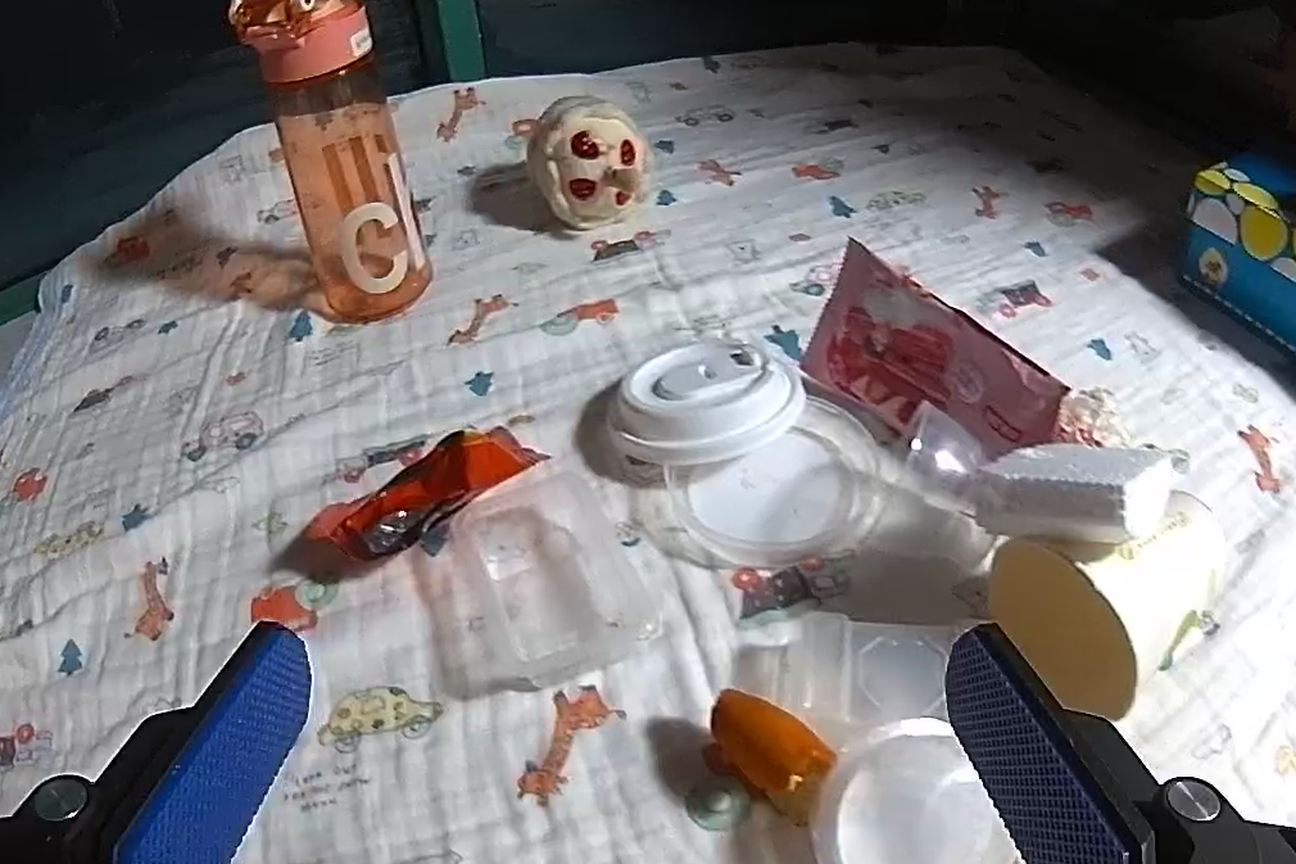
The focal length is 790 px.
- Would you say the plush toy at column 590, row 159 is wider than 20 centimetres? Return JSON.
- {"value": false}
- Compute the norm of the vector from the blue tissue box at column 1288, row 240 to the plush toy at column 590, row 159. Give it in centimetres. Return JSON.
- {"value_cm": 45}
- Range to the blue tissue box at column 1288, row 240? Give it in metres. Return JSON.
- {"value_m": 0.34}
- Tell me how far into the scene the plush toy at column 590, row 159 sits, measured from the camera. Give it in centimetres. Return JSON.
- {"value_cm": 50}
